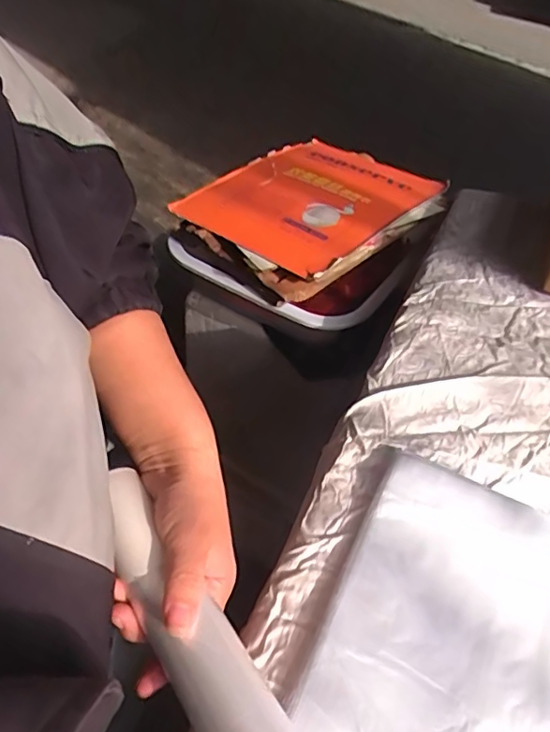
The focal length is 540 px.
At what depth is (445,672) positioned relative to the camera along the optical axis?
11.83 inches

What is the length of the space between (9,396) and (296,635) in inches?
8.46

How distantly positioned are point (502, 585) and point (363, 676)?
4.26 inches

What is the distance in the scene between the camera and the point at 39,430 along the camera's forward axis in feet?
0.731

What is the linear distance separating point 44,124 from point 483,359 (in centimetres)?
39.0

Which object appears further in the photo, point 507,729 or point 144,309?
point 144,309

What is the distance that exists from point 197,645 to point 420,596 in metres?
0.141

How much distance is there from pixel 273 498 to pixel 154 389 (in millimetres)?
509

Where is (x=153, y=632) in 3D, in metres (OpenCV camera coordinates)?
(-0.064, 0.139, 0.279)

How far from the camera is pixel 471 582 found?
33.6 cm

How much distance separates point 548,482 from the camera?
39.3 centimetres

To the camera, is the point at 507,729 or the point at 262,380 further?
the point at 262,380

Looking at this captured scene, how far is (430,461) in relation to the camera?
397 mm

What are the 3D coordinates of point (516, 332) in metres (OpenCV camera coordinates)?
(0.232, -0.032, 0.517)

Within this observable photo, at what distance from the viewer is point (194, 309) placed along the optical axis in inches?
29.51

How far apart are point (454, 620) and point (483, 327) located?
11.32 inches

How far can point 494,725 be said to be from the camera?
0.932 ft

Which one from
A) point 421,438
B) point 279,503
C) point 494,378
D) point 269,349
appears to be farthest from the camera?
point 279,503

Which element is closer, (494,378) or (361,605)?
(361,605)

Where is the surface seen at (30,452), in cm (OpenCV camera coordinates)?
(-10.0, 3.5, 21.8)

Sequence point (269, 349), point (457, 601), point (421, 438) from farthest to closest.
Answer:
point (269, 349), point (421, 438), point (457, 601)

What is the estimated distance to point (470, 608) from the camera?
325 millimetres

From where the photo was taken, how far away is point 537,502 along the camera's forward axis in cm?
38.1
